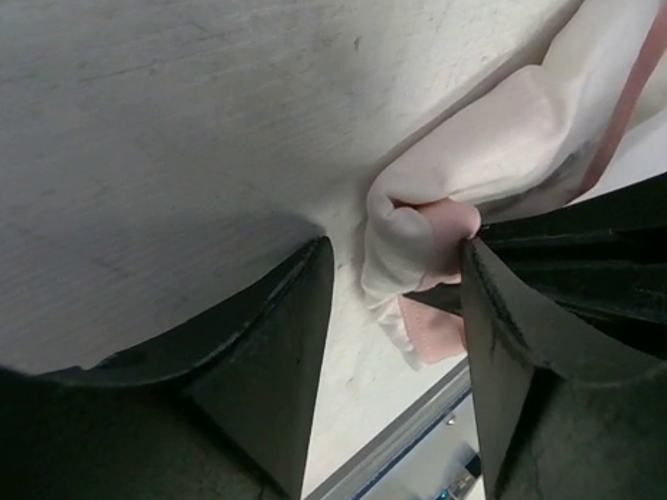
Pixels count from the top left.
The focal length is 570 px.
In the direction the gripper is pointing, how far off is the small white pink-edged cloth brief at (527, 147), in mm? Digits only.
29
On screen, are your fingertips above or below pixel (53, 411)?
above
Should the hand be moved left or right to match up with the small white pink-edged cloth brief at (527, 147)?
right
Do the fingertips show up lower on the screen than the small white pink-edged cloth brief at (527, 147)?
yes
